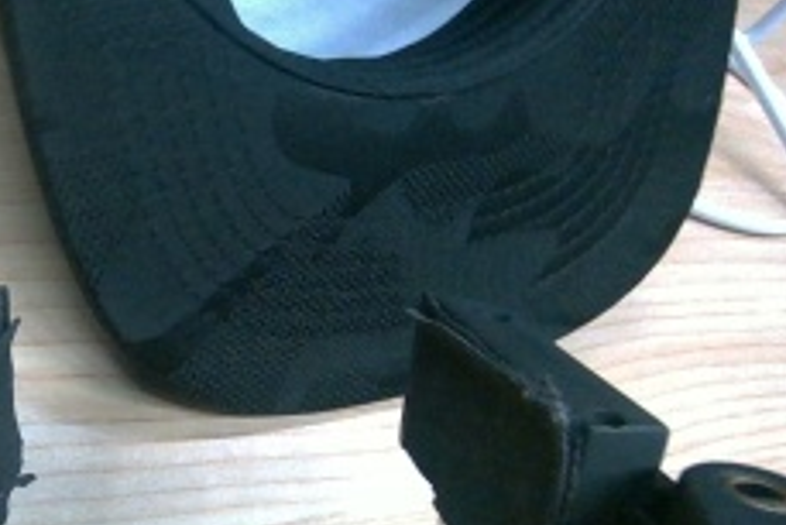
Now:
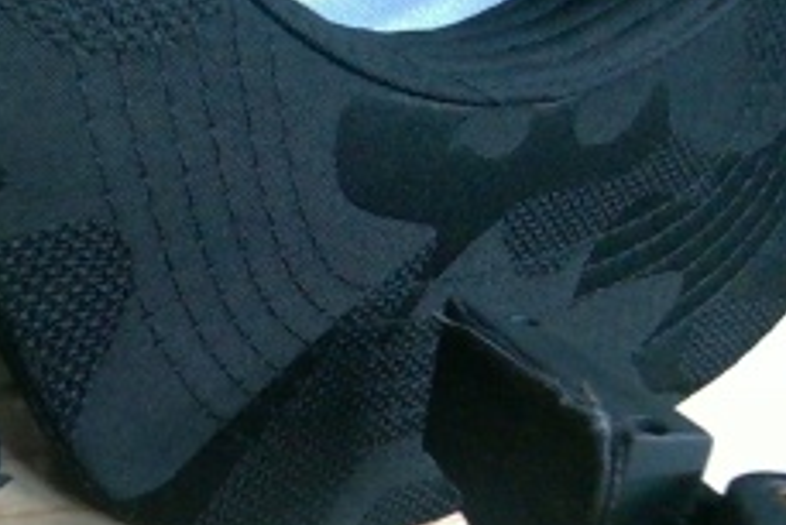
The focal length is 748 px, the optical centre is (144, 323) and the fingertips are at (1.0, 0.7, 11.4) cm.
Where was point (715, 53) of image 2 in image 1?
[558, 68]
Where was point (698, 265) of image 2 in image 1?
[570, 226]
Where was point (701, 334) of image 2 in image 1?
[581, 280]
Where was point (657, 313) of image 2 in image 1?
[540, 261]
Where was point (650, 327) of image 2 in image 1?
[535, 272]
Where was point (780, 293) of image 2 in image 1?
[644, 252]
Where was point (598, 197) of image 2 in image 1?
[478, 168]
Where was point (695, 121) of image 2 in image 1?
[549, 117]
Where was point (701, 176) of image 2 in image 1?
[562, 157]
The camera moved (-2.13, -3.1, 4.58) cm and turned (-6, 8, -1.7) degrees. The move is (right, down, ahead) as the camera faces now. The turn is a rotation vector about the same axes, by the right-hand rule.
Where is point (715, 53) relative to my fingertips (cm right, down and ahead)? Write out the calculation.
Same point in image 1: (558, 68)
Lens distortion: small
With the camera's turn undone = (558, 68) rotated by (6, -8, 1.7) degrees = (452, 8)
Parallax in x = 452 − 715 = -263 px
Pixels from centre = 452 − 144 = 308 px
Depth = (focal length × move right − pixels from centre × move ahead) ÷ parallax = (748 × (-2.13) − 308 × 4.58) ÷ (-263) = (-1593.24 − 1410.64) ÷ (-263) = -3003.88 ÷ (-263) = 11.4 cm
Right of the camera = (x − centre x) × depth ÷ focal length = (715 − 144) × 11.4 ÷ 748 = 8.7 cm
Down from the camera = (y − centre y) × depth ÷ focal length = (53 − 323) × 11.4 ÷ 748 = -4.1 cm
From the fingertips = (right, down, depth) − fingertips = (8.7, -4.1, 11.4) − (1.0, 0.7, 11.4) = (7.7, -4.8, 0.0) cm
Would the fingertips close on that exact spot? no
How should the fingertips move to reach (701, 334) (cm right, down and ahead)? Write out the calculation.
Same point in image 1: (581, 280)
Lens distortion: small
With the camera's turn undone = (581, 280) rotated by (6, -8, 1.7) degrees = (456, 217)
Parallax in x = 456 − 701 = -245 px
Pixels from centre = 456 − 144 = 312 px
Depth = (focal length × move right − pixels from centre × move ahead) ÷ parallax = (748 × (-2.13) − 312 × 4.58) ÷ (-245) = (-1593.24 − 1428.96) ÷ (-245) = -3022.2 ÷ (-245) = 12.3 cm
Right of the camera = (x − centre x) × depth ÷ focal length = (701 − 144) × 12.3 ÷ 748 = 9.2 cm
Down from the camera = (y − centre y) × depth ÷ focal length = (334 − 323) × 12.3 ÷ 748 = 0.2 cm
From the fingertips = (right, down, depth) − fingertips = (9.2, 0.2, 12.3) − (1.0, 0.7, 11.4) = (8.2, -0.5, 0.9) cm
Would the fingertips close on that exact spot? no
